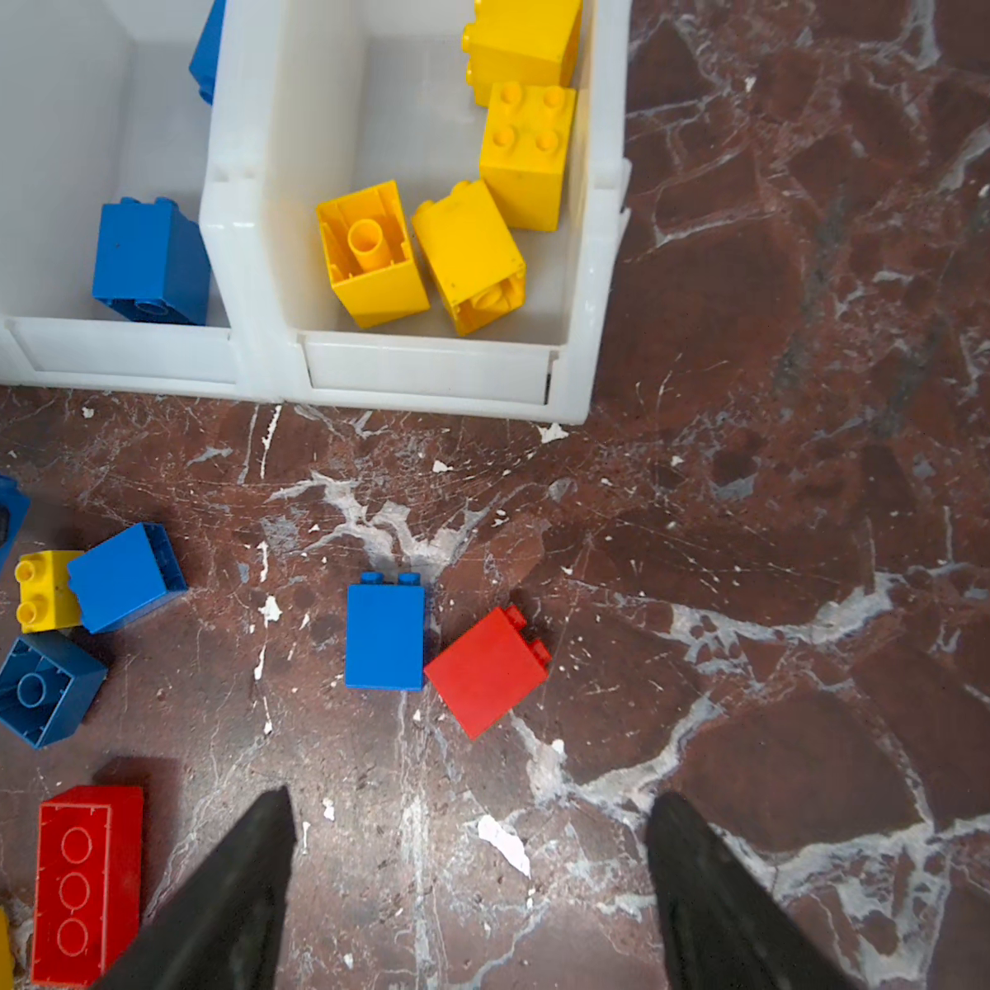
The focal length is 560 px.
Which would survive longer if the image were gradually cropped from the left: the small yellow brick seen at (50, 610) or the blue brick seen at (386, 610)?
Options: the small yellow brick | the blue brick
the blue brick
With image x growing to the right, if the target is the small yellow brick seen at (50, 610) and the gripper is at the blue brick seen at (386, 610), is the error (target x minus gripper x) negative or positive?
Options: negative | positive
negative
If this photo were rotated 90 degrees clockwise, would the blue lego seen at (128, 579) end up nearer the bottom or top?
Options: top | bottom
top
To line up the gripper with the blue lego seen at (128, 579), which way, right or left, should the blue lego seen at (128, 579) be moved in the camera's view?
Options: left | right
right
